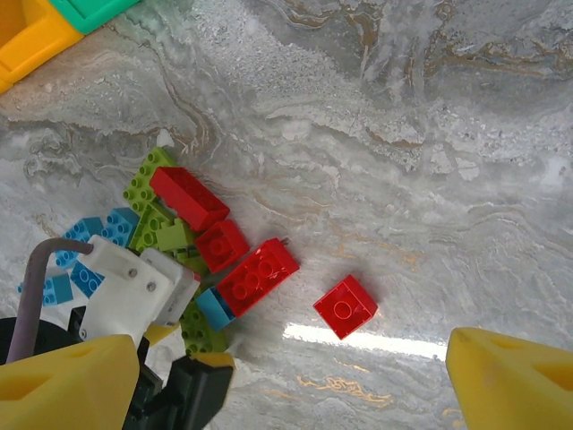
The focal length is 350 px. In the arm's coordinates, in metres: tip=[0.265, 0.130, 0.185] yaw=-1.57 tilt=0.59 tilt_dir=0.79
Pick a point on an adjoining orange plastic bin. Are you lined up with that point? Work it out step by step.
Adjoining orange plastic bin: pixel (37, 33)
Going straight down, the gripper lands at: (393, 253)
Gap right in the picture ≈ -0.310 m
Gap up in the picture ≈ 0.199 m
Picture right, in the arm's axes = (cos(yaw), sin(yaw)) = (cos(-1.57), sin(-1.57)) = (0.001, -1.000)
Picture up, in the arm's axes = (-sin(yaw), cos(yaw)) = (1.000, 0.001)
Move = gap right × picture right + gap up × picture up = -0.310 × (0.001, -1.000) + 0.199 × (1.000, 0.001) = (0.199, 0.310) m
Target = tip + move = (0.265, 0.130) + (0.199, 0.310) = (0.464, 0.440) m
Distance to move = √(0.199² + 0.310²) = 0.368 m
Lined up (within 0.02 m)? 0.368 ≥ 0.02, so no
